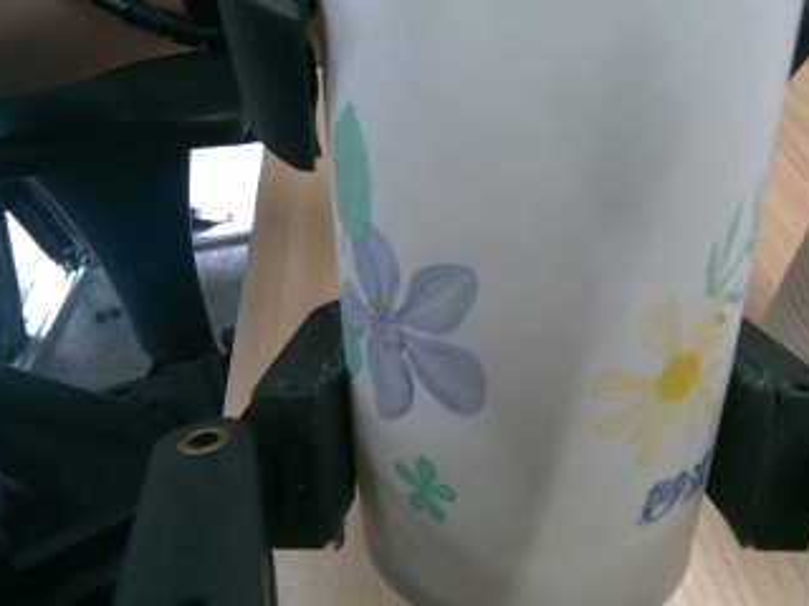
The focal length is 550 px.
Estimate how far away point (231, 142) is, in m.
0.357
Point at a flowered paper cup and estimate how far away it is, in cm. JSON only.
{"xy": [554, 127], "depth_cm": 4.9}
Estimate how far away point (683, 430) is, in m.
0.067
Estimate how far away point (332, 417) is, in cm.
7.5
